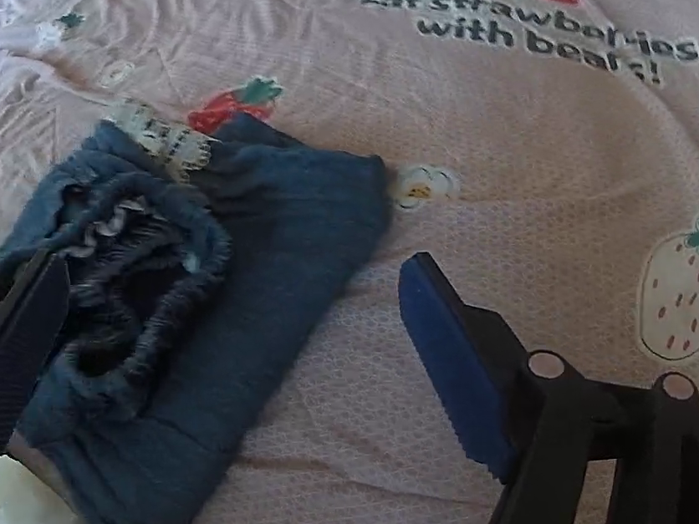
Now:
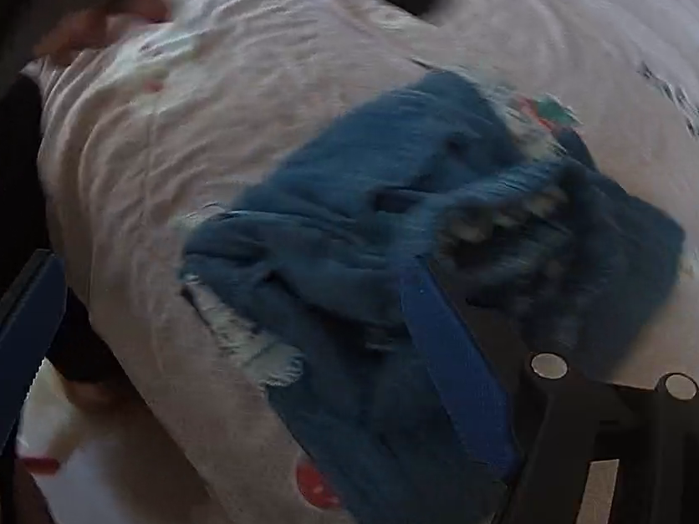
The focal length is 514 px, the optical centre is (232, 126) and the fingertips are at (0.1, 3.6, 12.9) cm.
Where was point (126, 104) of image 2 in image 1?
out of view
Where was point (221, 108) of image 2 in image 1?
out of view
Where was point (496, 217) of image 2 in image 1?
[70, 252]
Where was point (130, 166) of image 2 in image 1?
out of view
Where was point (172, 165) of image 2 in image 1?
out of view
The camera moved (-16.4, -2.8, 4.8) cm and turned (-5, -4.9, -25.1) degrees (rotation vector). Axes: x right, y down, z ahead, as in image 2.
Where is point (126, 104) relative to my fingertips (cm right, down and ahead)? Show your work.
In image 1: out of view, so can't triangulate
Depth by eye ≈ 36.7 cm
Right of the camera = (x - centre x) × depth / focal length = (126 - 232) × 36.7 / 514 = -7.6 cm
Down from the camera = (y - centre y) × depth / focal length = (104 - 126) × 36.7 / 514 = -1.6 cm
Offset = (right, down, depth) - fingertips = (-7.6, -1.6, 36.7) - (0.1, 3.6, 12.9) = (-7.7, -5.2, 23.8) cm
Is that point where the fingertips would close? no
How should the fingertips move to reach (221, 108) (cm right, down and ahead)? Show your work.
In image 1: out of view, so can't triangulate
Depth by eye ≈ 34.6 cm
Right of the camera = (x - centre x) × depth / focal length = (221 - 232) × 34.6 / 514 = -0.7 cm
Down from the camera = (y - centre y) × depth / focal length = (108 - 126) × 34.6 / 514 = -1.2 cm
Offset = (right, down, depth) - fingertips = (-0.7, -1.2, 34.6) - (0.1, 3.6, 12.9) = (-0.8, -4.8, 21.7) cm
Is that point where the fingertips would close? no
